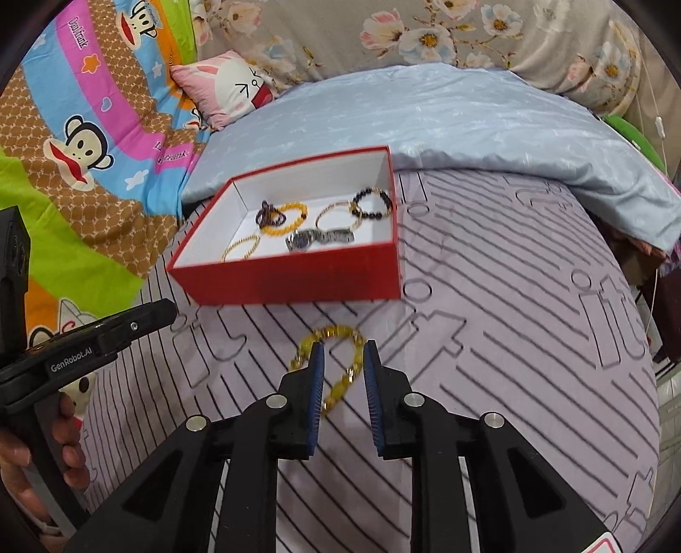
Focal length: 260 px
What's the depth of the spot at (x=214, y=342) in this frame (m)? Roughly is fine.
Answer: about 0.24 meters
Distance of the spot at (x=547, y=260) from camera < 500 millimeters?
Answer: yes
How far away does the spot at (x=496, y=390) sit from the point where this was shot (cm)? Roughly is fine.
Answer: about 16 centimeters
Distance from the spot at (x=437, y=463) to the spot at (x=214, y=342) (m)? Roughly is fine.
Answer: about 0.25 meters
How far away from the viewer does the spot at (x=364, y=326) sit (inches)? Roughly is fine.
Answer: about 9 inches
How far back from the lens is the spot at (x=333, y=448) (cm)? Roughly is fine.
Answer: about 16 centimeters
